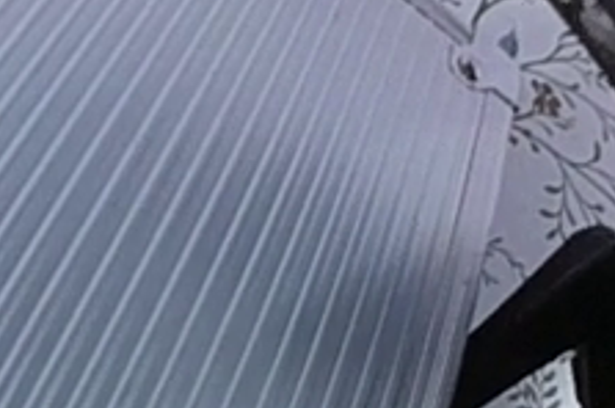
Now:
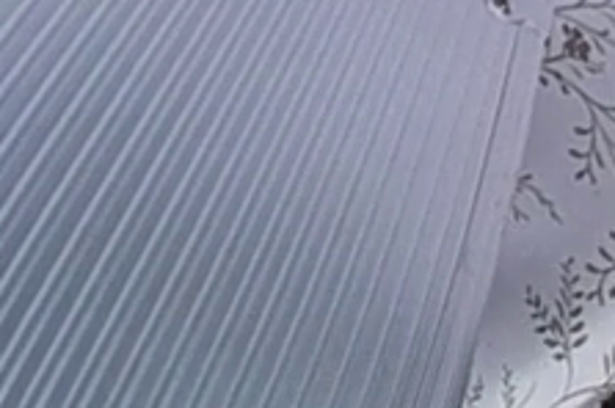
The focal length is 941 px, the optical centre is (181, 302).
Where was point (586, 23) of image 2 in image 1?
[555, 77]
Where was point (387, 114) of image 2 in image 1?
[349, 195]
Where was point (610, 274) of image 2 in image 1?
hidden
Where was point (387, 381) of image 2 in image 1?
out of view
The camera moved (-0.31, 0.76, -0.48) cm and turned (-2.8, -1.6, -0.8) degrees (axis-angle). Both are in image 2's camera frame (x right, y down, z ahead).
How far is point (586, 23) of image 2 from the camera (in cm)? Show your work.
Same point in image 1: (555, 77)
Lens distortion: too large to triangulate
Depth ~ 31.7 cm
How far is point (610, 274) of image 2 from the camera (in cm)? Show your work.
Same point in image 1: hidden, so can't triangulate
Depth ~ 27.6 cm
